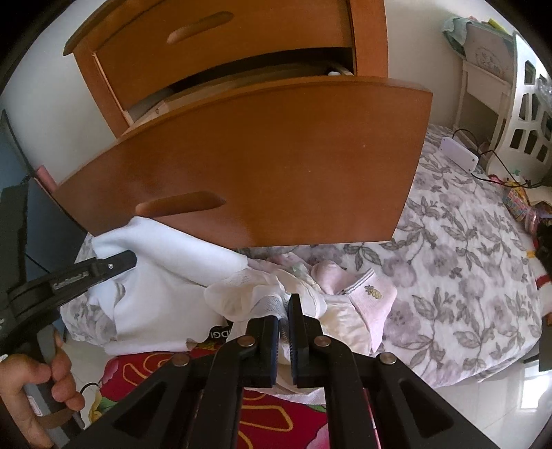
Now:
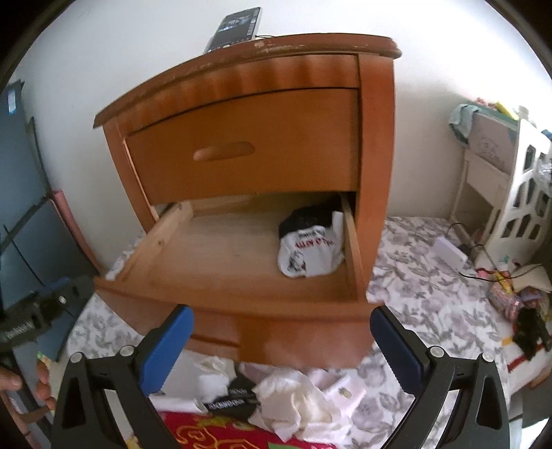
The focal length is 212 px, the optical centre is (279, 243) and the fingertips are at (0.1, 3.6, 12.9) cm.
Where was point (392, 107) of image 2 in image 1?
out of view
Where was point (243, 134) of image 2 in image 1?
[219, 6]
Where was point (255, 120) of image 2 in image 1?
out of view
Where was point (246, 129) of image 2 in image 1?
[222, 1]
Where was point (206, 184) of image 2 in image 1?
[181, 65]
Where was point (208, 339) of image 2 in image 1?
[178, 206]
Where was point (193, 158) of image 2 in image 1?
[167, 42]
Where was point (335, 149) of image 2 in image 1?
[322, 7]
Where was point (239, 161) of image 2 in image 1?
[217, 31]
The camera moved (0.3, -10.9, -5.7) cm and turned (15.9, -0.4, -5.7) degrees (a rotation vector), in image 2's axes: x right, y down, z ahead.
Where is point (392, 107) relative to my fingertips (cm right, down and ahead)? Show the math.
Same point in image 1: out of view, so can't triangulate
Depth by eye: about 19.6 cm
Right of the camera: about 14.0 cm
Down from the camera: about -16.8 cm
Offset = (right, down, depth) - fingertips = (14.0, -16.8, 19.6) - (0.1, 3.6, 12.9) = (13.9, -20.4, 6.7) cm
Between the fingers? no
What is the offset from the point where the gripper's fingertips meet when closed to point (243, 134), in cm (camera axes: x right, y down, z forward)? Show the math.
Same point in image 1: (219, 6)
Lens distortion: too large to triangulate
Depth by eye: about 26.1 cm
Right of the camera: about -5.0 cm
Down from the camera: about -14.9 cm
Offset = (right, down, depth) - fingertips = (-5.0, -14.9, 26.1) - (0.1, 3.6, 12.9) = (-5.1, -18.5, 13.2) cm
Between the fingers? no
